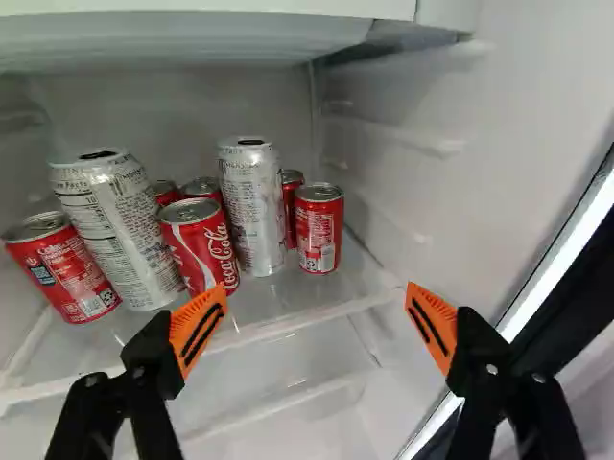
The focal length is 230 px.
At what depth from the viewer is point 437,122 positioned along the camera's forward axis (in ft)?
0.62

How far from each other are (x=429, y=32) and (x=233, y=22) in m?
0.13

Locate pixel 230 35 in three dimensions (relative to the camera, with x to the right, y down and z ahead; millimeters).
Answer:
(-52, -124, 136)

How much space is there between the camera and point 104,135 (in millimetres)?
318

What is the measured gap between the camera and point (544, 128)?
12.5 centimetres

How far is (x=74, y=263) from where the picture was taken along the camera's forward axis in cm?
20.0

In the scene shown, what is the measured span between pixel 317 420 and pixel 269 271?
0.38m

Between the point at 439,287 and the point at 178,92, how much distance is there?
0.42m

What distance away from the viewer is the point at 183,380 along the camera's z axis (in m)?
0.12

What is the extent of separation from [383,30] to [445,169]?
0.11 meters

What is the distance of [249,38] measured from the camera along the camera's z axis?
14.4cm

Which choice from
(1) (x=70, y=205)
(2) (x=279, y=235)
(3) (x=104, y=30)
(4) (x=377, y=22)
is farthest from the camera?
(2) (x=279, y=235)

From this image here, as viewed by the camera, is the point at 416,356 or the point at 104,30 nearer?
the point at 104,30

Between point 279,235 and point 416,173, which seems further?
point 279,235

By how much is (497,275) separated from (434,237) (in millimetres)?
61

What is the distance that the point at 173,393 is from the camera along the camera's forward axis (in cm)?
11.7

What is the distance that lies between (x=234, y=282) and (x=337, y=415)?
406mm

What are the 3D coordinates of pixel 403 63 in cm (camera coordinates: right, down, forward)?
(8.0, -16.2, 20.8)

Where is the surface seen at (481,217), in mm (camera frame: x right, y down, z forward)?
(124, -17, 171)

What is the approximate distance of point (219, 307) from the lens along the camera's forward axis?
0.17 m

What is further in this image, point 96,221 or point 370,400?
point 370,400

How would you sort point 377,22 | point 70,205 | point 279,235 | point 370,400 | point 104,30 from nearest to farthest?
point 104,30, point 377,22, point 70,205, point 279,235, point 370,400

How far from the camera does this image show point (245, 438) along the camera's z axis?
430 millimetres
